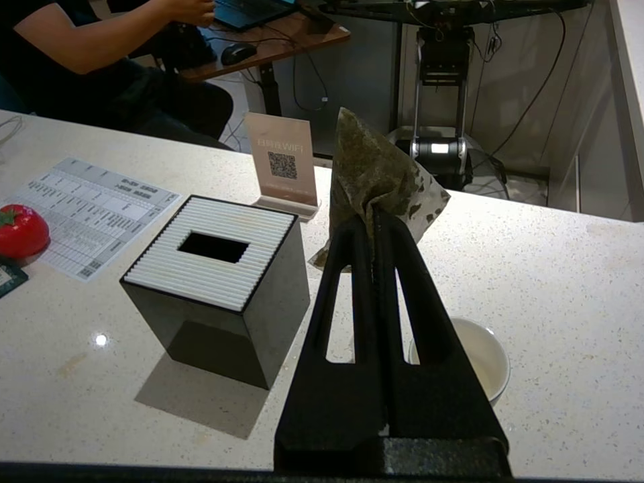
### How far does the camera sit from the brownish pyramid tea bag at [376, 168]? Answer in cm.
12.2

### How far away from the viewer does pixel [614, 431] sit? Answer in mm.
420

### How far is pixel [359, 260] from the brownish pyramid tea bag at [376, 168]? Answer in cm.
2.8

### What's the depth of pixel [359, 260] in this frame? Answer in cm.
11.2

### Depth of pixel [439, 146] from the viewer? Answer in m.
1.300

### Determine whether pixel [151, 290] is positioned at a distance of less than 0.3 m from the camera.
Nope.

